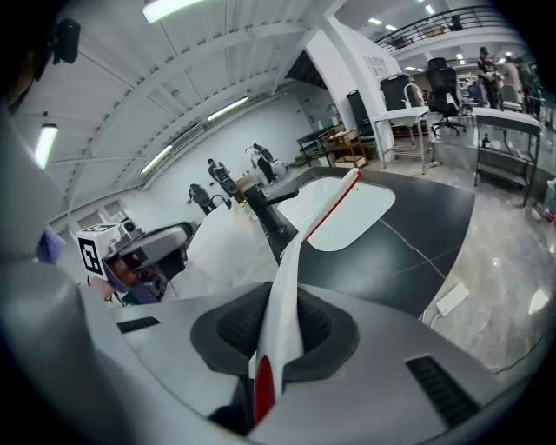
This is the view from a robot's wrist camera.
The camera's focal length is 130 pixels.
Find the distance between the surface at (186,132) and the surface at (194,209). No need to be exact. Say it as you would aloud. -> Two hundred eighty centimetres
Find the distance between the surface at (173,259) and the surface at (182,215). No need to be exact. Say it as you would aloud. -> Five hundred seventy-four centimetres
Find the distance between the surface at (199,247) and the surface at (354,255). No need to be exact. Say it as you would aloud. -> One hundred seventy-four centimetres
Is the surface at (182,215) more remote from the camera than the surface at (161,162)? Yes or no? -> Yes
Need the closer of the surface at (194,209) and the surface at (199,247) to the camera. -> The surface at (199,247)
Find the depth of the surface at (173,259). No need to be exact. Say it as you would aloud. -> Eighteen centimetres
I want the one farther from the camera, the surface at (186,132) or the surface at (354,255). -> The surface at (186,132)
